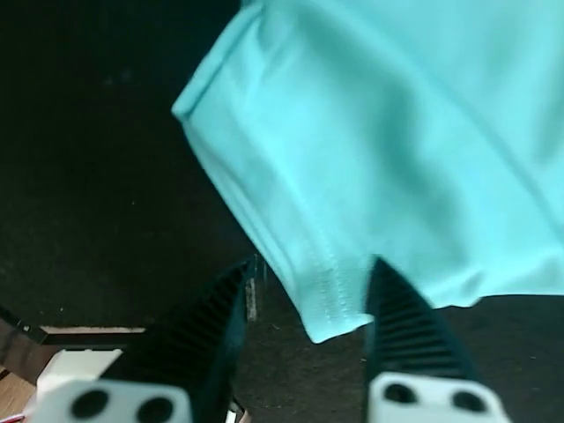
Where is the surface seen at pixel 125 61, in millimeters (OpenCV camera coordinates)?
(-53, -47, 125)

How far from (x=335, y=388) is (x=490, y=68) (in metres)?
0.158

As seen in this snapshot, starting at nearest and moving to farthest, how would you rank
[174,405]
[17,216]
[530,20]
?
[174,405]
[530,20]
[17,216]

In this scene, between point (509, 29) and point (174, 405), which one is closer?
point (174, 405)

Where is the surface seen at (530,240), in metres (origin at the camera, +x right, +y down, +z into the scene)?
(0.083, 0.010, 0.141)

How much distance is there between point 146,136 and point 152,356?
3.06 inches

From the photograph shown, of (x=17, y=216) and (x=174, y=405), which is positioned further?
(x=17, y=216)

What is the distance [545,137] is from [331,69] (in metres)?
0.071

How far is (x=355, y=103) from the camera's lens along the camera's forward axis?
0.418 feet

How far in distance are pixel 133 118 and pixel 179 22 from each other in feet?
0.116

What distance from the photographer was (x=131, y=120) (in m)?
0.134

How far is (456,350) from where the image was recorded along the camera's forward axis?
0.291 feet

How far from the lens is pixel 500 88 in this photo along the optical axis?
121 millimetres

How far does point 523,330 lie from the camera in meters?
0.169

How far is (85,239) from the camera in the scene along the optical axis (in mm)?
162

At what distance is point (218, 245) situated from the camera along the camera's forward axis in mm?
158

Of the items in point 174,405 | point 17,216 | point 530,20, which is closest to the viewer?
point 174,405

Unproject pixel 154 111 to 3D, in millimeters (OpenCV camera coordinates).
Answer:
(-47, -33, 132)

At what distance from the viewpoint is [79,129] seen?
0.137 metres

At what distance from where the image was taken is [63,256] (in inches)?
6.56

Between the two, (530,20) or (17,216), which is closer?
(530,20)

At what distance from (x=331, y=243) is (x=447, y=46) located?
0.071 m

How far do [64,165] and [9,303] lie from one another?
0.086 m
